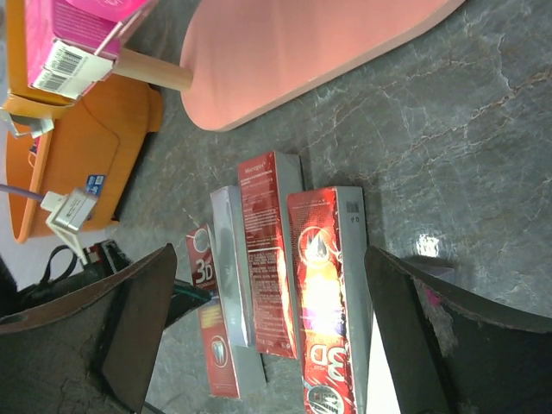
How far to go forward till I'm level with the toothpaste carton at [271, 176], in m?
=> 0.151 metres
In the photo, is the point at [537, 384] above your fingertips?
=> no
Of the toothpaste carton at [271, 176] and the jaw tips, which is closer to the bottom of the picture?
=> the jaw tips
